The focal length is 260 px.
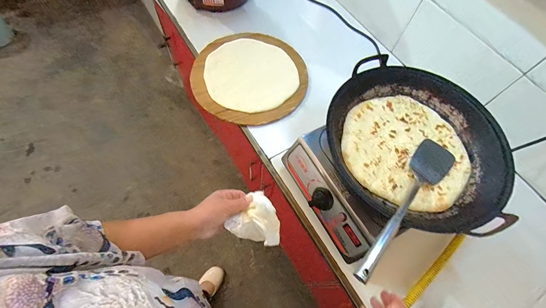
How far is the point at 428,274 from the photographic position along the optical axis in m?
0.573

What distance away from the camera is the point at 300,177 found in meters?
0.625

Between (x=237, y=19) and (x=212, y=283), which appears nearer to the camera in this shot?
(x=237, y=19)

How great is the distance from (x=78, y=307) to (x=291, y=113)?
0.657 metres

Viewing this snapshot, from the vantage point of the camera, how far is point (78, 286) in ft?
0.768

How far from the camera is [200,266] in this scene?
1.262 m

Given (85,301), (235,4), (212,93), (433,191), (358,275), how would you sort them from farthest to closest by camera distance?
(235,4) > (212,93) > (433,191) > (358,275) > (85,301)

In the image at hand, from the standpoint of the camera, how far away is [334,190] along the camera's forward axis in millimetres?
586

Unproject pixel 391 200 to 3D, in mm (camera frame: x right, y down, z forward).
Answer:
(232, 91, 518)

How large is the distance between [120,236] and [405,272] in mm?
570

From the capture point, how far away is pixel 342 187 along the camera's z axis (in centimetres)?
57.6

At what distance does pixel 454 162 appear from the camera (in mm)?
563

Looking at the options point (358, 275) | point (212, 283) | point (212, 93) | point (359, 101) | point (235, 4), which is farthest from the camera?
point (212, 283)

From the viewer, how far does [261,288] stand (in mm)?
1273

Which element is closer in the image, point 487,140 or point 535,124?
point 487,140

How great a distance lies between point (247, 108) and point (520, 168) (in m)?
0.754

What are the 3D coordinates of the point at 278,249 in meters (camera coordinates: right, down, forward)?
(0.027, 0.474, 1.317)

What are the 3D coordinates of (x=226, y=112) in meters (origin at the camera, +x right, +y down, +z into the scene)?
(-0.136, -0.121, 0.766)

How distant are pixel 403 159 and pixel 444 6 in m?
0.502

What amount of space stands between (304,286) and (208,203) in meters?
0.986

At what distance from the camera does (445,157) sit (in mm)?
568

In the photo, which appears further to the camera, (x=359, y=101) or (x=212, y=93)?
(x=212, y=93)

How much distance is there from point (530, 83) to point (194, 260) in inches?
53.00
